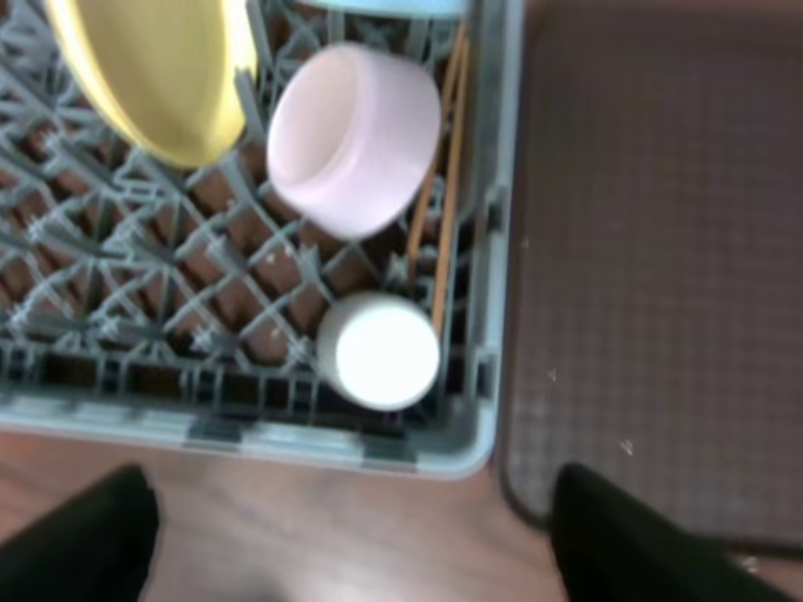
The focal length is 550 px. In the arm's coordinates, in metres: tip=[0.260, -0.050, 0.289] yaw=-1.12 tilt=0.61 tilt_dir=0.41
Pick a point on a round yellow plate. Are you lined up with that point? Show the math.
Round yellow plate: pixel (158, 52)
Where the gripper would land if it went straight down: (330, 413)
Offset right in the image ≈ -0.105 m
Offset up in the image ≈ 0.212 m
Image right, in the arm's axes = (cos(yaw), sin(yaw)) = (cos(-1.12), sin(-1.12)) = (0.436, -0.900)
Image up, in the arm's axes = (-sin(yaw), cos(yaw)) = (0.900, 0.436)
Move = offset right · image right + offset up · image up = -0.105 · (0.436, -0.900) + 0.212 · (0.900, 0.436) = (0.145, 0.187) m
New position = tip + move = (0.260, -0.050) + (0.145, 0.187) = (0.405, 0.137) m
Distance to move = √(0.145² + 0.187²) = 0.237 m
Lined up (within 0.02 m)? 0.237 ≥ 0.02, so no
